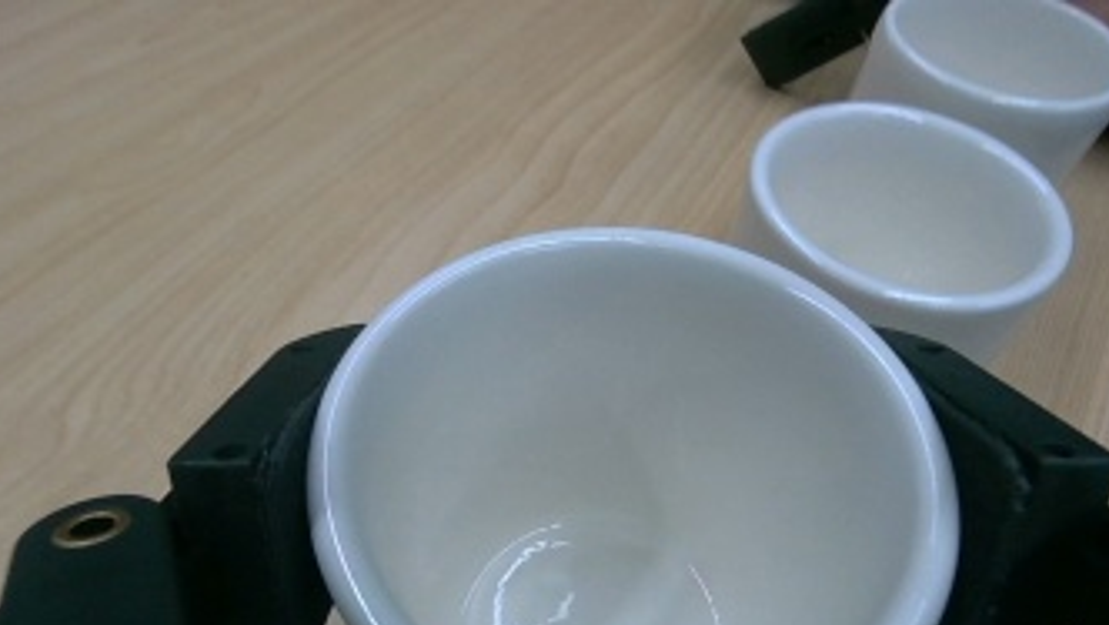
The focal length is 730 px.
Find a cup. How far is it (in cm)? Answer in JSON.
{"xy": [636, 513], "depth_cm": 12.3}
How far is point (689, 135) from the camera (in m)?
0.27
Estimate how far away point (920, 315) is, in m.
0.13
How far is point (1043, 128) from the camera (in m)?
0.17
